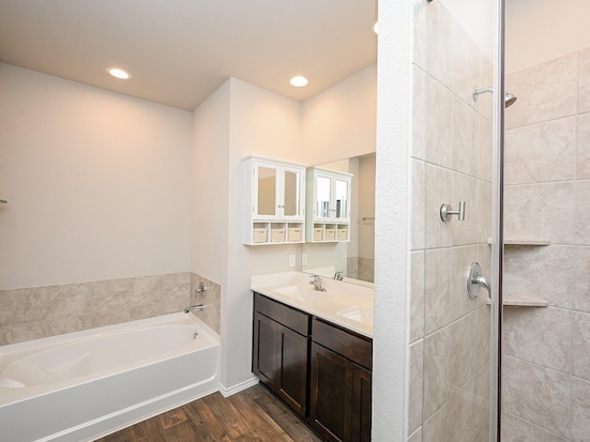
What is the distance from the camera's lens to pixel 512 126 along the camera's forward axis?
57.1 inches

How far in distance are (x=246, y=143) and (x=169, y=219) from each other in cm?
126

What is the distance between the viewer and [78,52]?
204cm

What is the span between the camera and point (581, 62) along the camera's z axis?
1.24 m

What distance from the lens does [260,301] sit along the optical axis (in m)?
2.32

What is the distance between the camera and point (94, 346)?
2.43 m

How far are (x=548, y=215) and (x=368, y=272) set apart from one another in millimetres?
1108

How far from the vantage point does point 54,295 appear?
2367 mm

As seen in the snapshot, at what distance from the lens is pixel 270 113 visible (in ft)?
8.41

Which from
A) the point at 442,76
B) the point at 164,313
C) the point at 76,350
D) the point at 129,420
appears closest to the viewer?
the point at 442,76

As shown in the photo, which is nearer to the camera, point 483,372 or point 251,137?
point 483,372

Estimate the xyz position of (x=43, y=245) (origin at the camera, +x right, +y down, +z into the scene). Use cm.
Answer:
(-213, 21, 234)

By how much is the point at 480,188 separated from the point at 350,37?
4.58 ft

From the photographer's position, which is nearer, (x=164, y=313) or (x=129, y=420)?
(x=129, y=420)

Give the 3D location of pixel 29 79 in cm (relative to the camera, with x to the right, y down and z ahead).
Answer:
(-217, -116, 229)

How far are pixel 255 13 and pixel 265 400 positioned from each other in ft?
8.97

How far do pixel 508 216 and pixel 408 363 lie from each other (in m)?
1.13

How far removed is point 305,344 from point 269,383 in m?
0.69

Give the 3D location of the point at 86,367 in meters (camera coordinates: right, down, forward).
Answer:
(-1.77, 1.25, 2.33)

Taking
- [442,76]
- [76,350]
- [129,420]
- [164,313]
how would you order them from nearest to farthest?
[442,76] → [129,420] → [76,350] → [164,313]

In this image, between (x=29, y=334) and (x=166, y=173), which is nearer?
(x=29, y=334)

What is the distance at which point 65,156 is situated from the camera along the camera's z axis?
2.44m

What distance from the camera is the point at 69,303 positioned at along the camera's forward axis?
95.3 inches
